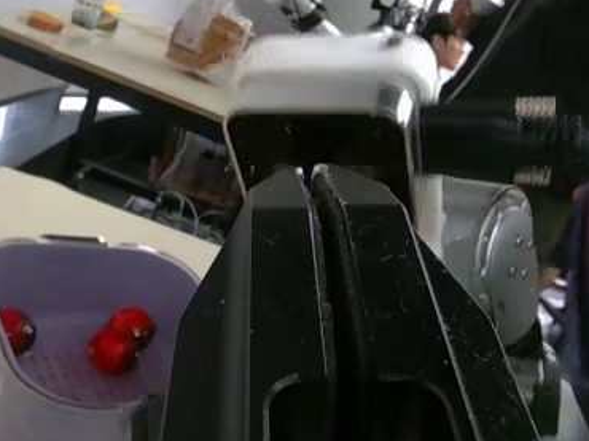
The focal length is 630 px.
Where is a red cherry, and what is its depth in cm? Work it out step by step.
Pixel: (113, 354)
Edge pixels: (90, 344), (136, 361)
Size in the image = sqrt((136 - 90)^2 + (361 - 344)^2) = 49 px
True size: about 3.1 cm
Depth = focal length * true size / size in the image = 630 * 3.1 / 49 = 39.9 cm
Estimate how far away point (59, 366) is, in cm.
38.8
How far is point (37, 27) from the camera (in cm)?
141.8
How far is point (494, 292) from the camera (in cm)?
26.5
